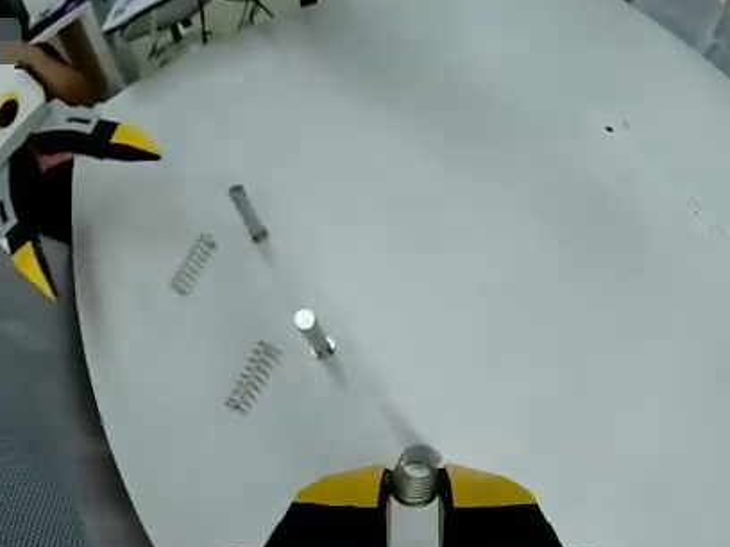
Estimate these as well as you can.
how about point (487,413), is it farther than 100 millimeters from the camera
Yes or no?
yes
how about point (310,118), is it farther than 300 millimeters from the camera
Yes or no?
yes
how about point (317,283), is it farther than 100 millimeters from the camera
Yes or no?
yes
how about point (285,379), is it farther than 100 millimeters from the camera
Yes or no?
yes
